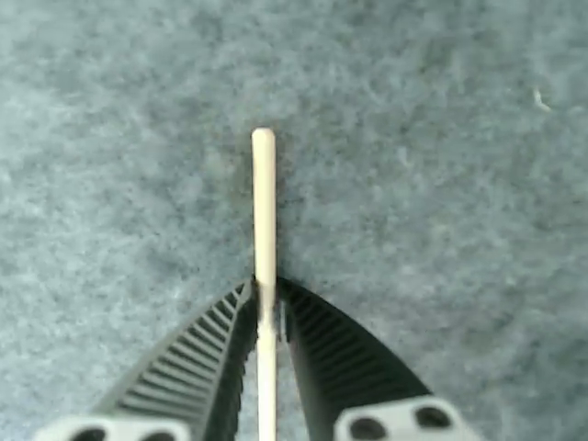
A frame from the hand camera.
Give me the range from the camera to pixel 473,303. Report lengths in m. 0.123
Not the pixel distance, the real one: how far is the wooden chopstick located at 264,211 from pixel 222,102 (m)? 0.029
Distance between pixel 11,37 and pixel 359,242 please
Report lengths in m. 0.097
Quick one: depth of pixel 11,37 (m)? 0.094
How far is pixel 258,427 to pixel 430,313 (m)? 0.070
